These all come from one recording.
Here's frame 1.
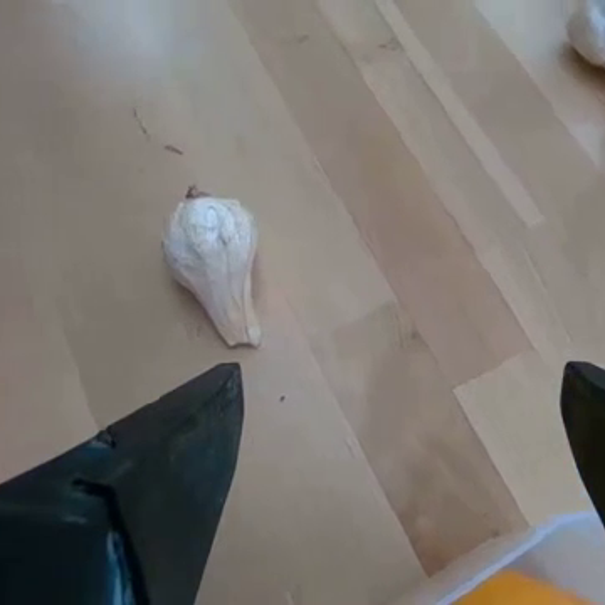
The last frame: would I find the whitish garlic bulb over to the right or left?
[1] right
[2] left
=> [2]
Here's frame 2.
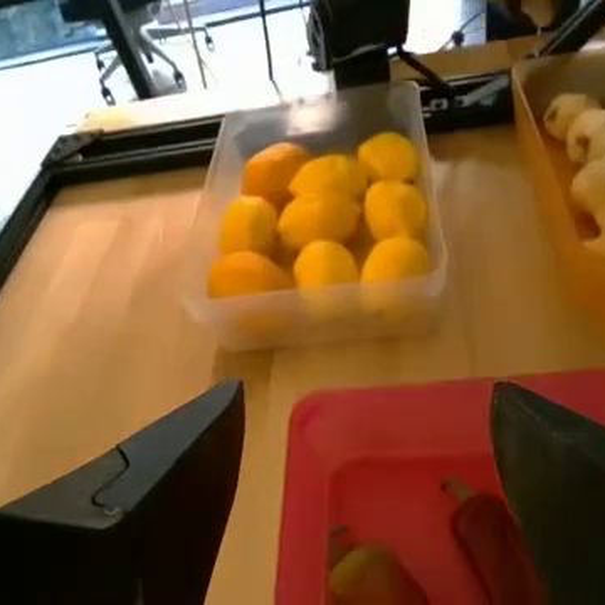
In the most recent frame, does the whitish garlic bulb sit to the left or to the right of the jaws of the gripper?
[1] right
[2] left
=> [1]
